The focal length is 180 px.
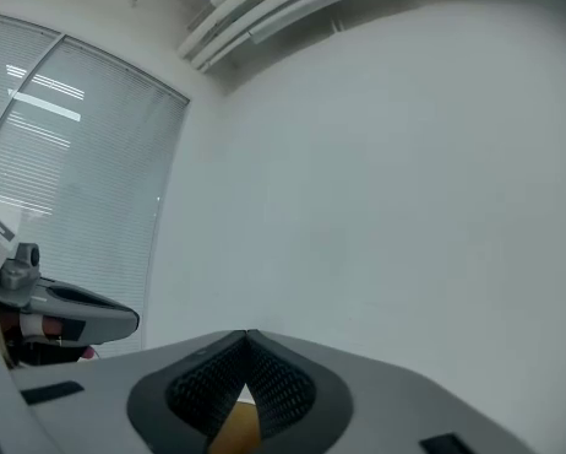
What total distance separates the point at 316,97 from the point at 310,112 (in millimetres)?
102

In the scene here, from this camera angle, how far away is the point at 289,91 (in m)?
0.978

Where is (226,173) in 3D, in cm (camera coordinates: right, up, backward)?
(-33.8, 32.9, -106.6)

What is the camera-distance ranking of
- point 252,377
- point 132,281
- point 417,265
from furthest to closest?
point 132,281 > point 417,265 > point 252,377

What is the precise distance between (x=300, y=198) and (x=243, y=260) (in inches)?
15.47

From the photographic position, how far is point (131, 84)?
79.5 centimetres

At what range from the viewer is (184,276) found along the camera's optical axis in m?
0.972

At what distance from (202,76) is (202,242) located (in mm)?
1426

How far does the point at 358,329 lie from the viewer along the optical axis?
0.561 m

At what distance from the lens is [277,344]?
0.088 meters

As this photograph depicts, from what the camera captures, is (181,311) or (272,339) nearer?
(272,339)

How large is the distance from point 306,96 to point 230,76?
1.116 m

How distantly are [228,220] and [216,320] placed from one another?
53.2cm

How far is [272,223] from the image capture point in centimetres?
82.7

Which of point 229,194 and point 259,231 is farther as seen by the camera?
point 229,194

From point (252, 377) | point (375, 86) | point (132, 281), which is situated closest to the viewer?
point (252, 377)

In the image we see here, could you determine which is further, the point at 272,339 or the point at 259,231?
the point at 259,231

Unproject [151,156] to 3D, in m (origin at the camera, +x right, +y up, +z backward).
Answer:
(-0.807, 0.461, -0.946)

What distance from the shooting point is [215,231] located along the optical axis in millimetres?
962

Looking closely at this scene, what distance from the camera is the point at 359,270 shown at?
611 mm

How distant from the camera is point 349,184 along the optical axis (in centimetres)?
69.5

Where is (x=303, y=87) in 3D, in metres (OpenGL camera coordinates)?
(0.138, 0.789, -0.935)

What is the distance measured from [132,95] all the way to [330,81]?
119.6cm
